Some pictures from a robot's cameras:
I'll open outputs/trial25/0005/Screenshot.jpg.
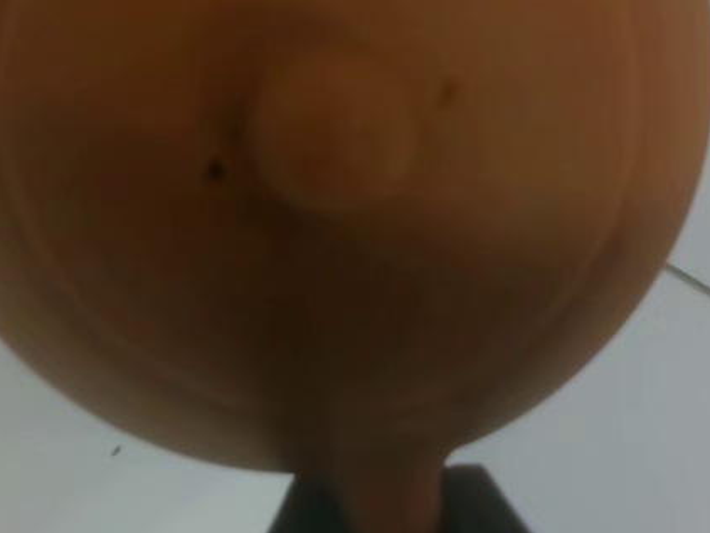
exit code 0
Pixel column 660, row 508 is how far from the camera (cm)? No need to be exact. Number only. 48
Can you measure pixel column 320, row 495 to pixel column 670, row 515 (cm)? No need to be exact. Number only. 41
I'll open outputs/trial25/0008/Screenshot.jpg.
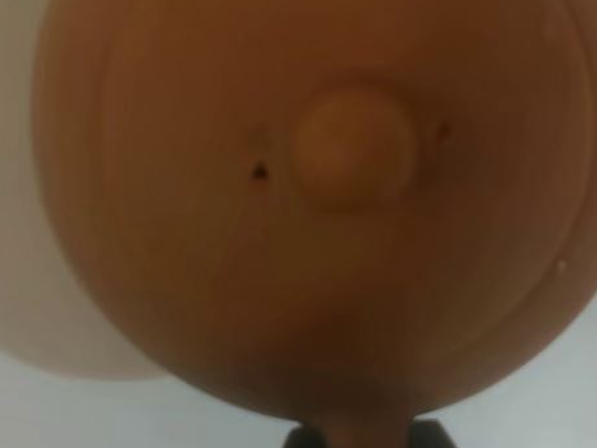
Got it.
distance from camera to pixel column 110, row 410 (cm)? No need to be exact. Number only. 20
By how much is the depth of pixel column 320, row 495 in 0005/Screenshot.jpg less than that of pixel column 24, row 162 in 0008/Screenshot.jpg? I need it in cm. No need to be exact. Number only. 8
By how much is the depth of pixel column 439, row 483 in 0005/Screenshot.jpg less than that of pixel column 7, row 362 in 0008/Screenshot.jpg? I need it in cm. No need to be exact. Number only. 9
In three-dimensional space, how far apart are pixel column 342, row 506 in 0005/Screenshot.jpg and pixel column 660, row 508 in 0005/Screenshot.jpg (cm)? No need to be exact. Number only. 41
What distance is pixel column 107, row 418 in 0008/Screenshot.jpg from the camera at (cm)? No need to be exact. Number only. 20
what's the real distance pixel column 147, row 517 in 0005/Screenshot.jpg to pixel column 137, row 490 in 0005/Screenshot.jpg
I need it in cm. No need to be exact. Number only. 2
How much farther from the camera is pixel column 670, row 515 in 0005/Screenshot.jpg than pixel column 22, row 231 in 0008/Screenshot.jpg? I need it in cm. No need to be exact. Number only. 29
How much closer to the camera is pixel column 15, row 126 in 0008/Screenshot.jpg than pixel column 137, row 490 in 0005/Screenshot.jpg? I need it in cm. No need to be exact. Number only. 10
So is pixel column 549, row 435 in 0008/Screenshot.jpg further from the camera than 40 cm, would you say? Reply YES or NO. NO
